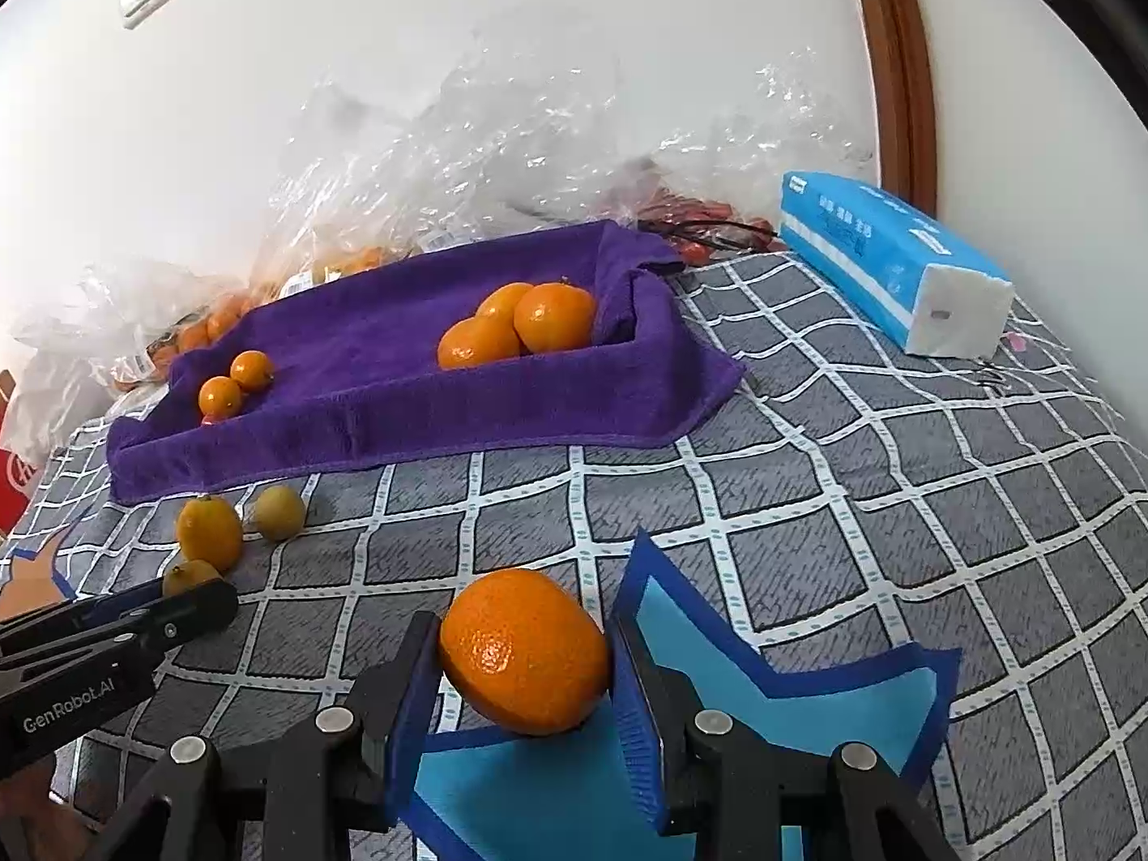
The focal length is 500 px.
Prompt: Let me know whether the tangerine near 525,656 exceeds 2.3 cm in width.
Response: Yes.

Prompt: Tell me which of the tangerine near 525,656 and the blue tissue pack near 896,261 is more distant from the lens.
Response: The blue tissue pack.

